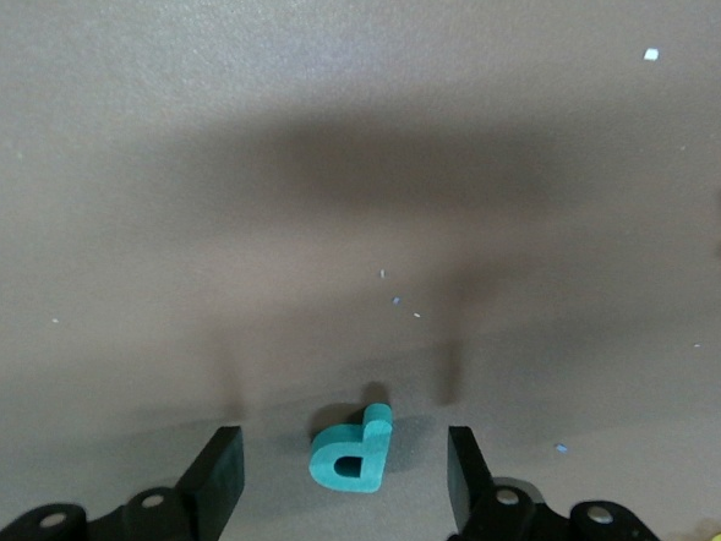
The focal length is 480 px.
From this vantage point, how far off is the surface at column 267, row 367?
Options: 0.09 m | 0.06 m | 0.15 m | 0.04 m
0.15 m
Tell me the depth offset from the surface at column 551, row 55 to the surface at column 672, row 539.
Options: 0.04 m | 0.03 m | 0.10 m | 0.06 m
0.06 m
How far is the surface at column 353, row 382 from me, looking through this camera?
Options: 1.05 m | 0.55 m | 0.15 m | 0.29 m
0.15 m
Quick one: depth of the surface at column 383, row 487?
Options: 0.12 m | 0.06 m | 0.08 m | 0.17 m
0.17 m
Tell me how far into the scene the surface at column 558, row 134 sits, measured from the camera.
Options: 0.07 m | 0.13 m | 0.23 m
0.13 m
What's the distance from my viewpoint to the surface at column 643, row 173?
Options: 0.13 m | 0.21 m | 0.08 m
0.13 m
